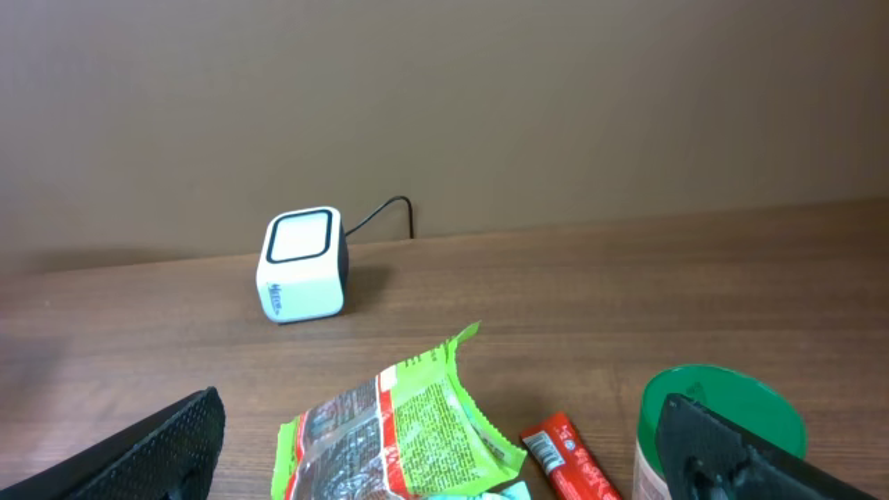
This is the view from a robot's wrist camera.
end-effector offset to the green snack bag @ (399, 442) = 0.9 inches left / 5.2 inches down / 4.4 inches forward
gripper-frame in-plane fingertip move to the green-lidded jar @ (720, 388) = 5.3 inches right / 3.1 inches down
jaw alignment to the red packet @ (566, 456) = 3.0 inches right / 6.4 inches down
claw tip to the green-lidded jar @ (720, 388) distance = 7.2 inches
